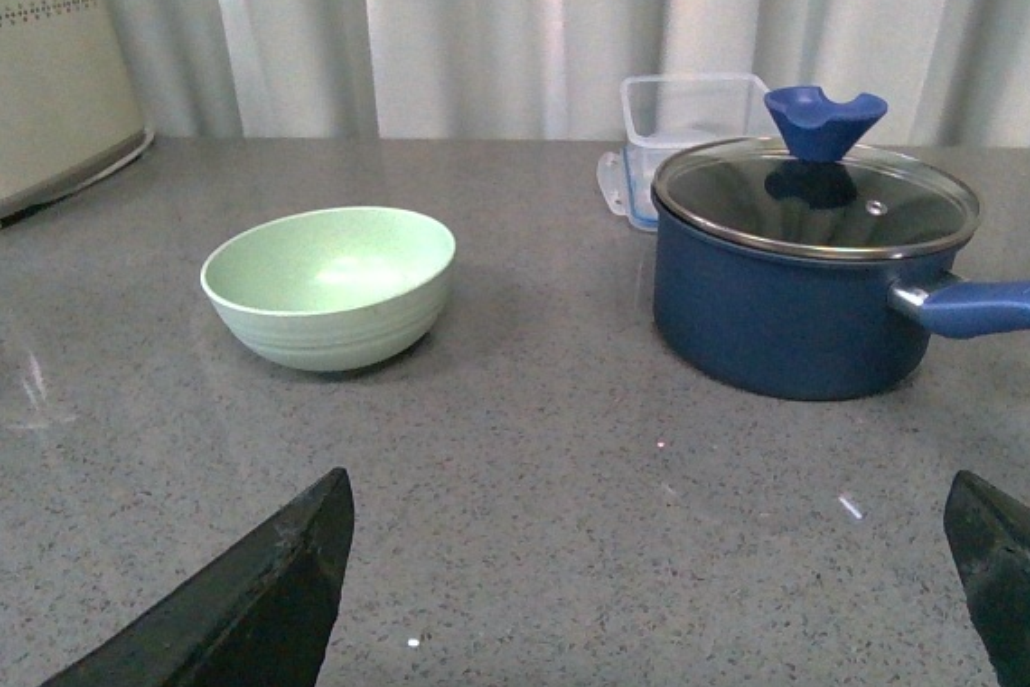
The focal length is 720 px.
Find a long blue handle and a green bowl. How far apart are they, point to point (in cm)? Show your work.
Long blue handle: at (1029, 320), depth ≈ 28.2 cm
Green bowl: at (327, 288), depth ≈ 44.7 cm
Gap across the image ≈ 33.4 cm
Depth gap = 44.7 − 28.2 = 16.5 cm
Distance = √(gap across the image² + depth gap²) = √(33.4² + 16.5²) = 37.3 cm
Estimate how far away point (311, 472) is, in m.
0.326
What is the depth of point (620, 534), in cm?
29.6
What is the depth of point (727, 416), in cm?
36.2
